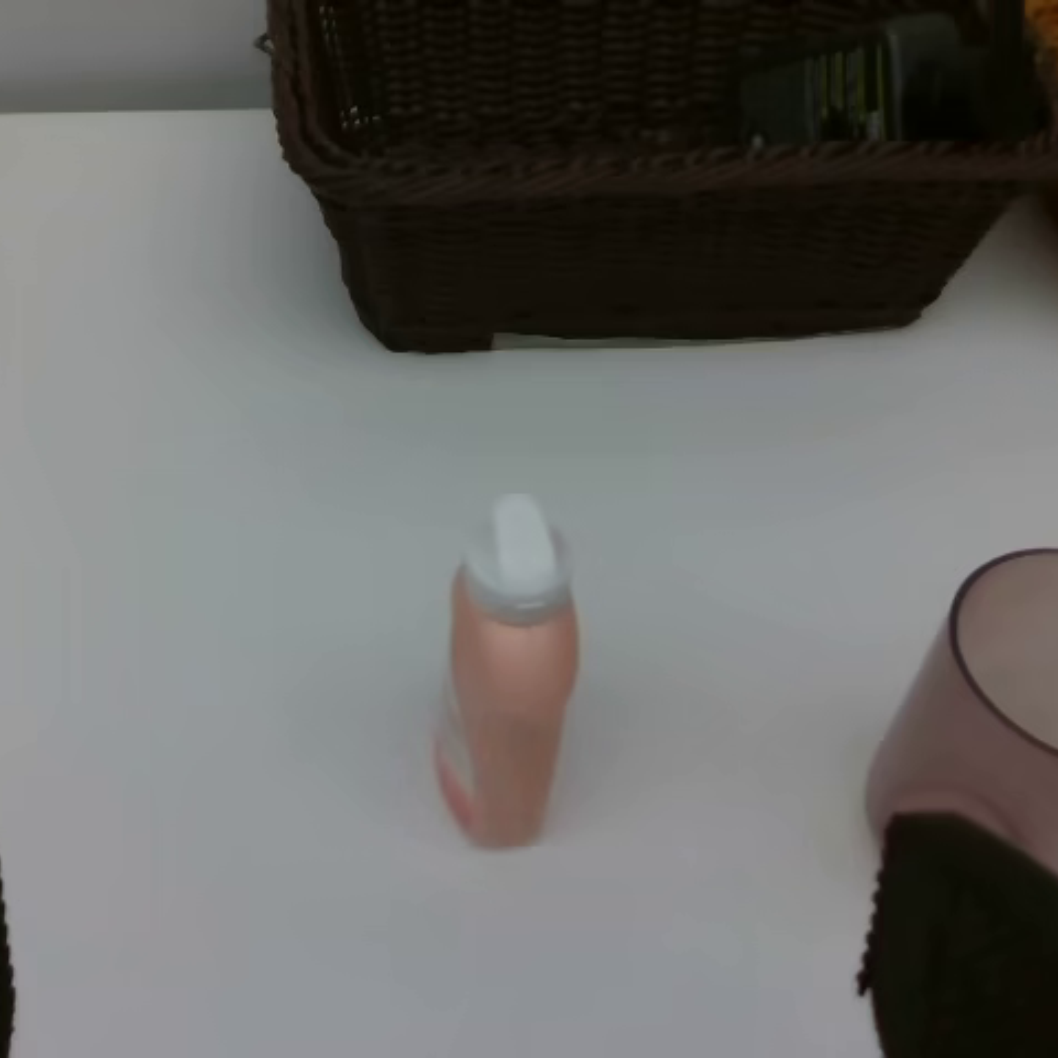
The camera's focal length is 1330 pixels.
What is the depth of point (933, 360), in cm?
54.5
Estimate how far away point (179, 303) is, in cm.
55.4
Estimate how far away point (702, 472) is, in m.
0.503
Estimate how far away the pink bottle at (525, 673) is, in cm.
36.1
